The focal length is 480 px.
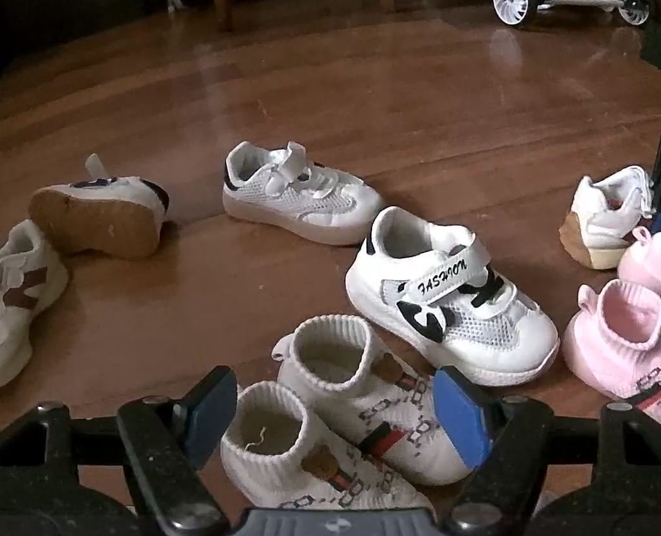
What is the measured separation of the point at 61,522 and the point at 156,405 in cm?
4.5

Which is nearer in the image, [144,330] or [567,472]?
[567,472]

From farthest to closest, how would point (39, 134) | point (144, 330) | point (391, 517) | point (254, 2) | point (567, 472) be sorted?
point (254, 2) > point (39, 134) > point (144, 330) > point (567, 472) > point (391, 517)

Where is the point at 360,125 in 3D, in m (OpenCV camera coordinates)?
(0.036, -0.177, 0.577)

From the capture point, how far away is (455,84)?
66.0 centimetres

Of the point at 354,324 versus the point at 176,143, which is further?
the point at 176,143

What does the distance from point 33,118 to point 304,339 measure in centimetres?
76.5

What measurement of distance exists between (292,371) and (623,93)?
0.72 m

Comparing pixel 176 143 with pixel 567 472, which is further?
pixel 176 143

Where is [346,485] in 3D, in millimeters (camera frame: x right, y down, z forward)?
(8, 110, 226)

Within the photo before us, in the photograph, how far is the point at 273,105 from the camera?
2.088ft

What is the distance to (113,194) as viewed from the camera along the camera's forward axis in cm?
40.6

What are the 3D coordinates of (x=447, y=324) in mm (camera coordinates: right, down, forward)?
(74, 36, 298)

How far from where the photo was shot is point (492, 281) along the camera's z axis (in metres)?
0.30

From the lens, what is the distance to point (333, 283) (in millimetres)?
389

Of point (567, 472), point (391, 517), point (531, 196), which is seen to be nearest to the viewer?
point (391, 517)

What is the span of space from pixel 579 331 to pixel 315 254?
0.23 m

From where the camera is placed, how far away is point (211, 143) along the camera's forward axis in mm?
573

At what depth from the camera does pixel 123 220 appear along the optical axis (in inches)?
16.26

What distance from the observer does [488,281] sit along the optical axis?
11.87 inches

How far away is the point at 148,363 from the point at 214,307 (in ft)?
0.23

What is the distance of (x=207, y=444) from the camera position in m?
0.11

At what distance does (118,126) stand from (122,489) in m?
0.55
